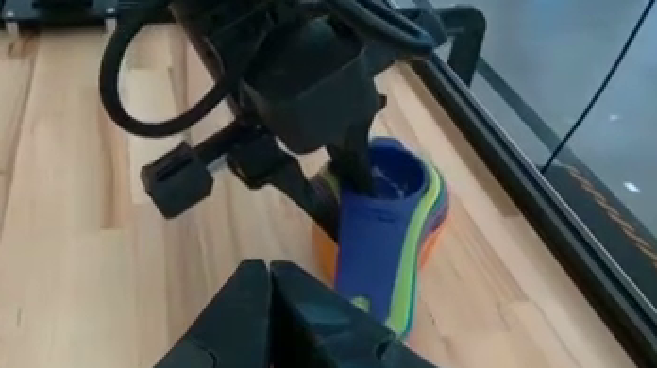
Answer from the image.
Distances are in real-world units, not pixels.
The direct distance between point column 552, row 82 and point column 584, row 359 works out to 2.246 meters.
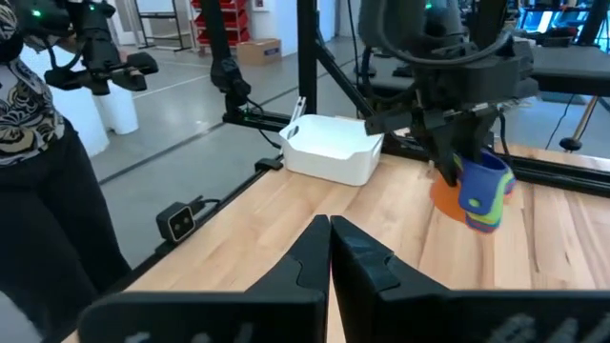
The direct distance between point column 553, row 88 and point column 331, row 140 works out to 0.639 meters.
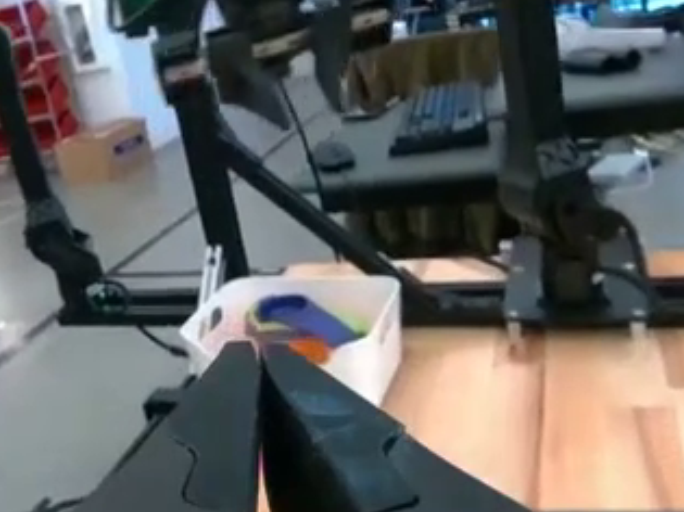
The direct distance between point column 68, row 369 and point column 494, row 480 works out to 2.366 meters.
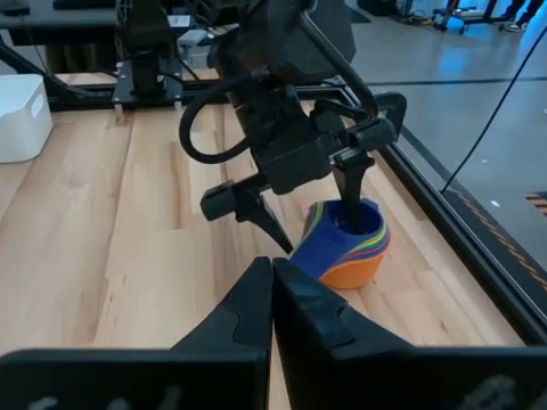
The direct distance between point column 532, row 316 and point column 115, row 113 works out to 0.648 meters.
